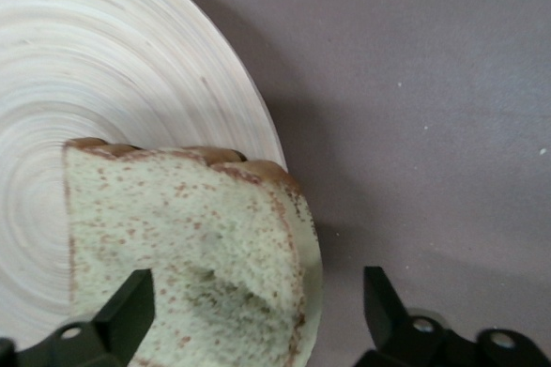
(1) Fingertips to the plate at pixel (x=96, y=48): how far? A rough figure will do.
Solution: Roughly 140 mm
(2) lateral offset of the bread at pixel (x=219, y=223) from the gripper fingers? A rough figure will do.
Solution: 17 mm left
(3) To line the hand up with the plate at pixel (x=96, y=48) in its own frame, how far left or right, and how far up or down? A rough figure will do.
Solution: 85 mm left / 105 mm up
